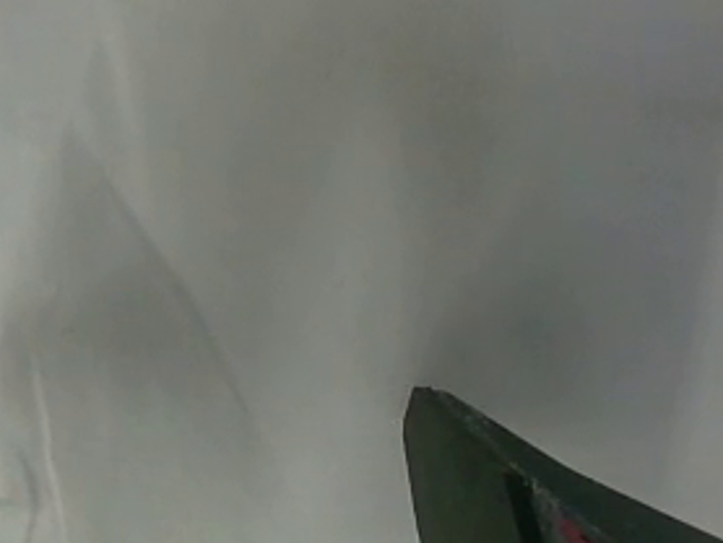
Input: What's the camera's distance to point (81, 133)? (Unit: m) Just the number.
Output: 0.160
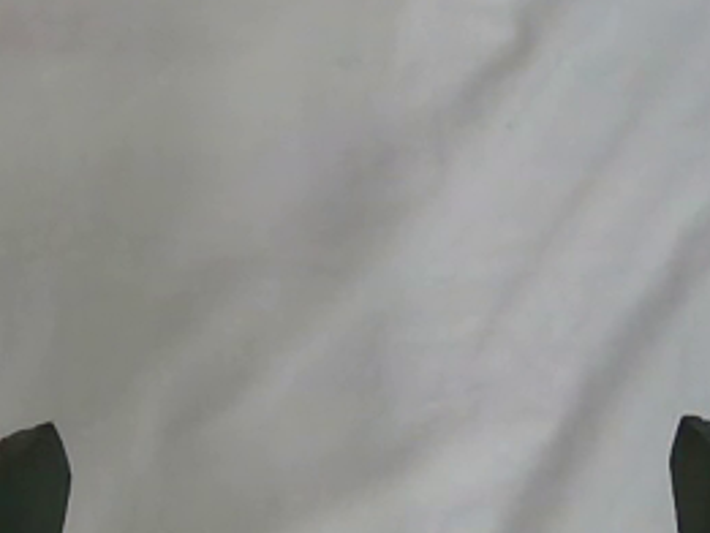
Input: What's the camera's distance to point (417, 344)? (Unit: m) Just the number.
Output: 0.334
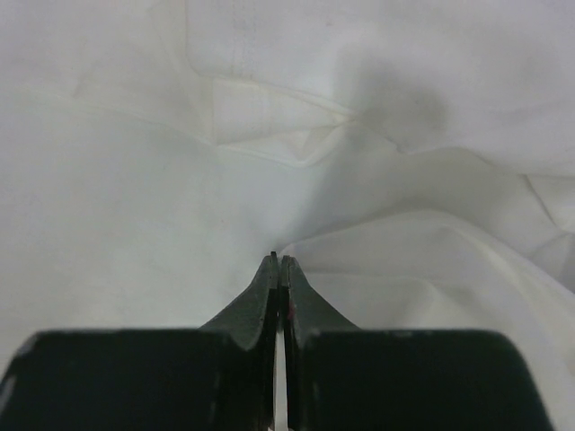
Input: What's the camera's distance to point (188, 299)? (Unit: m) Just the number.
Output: 0.153
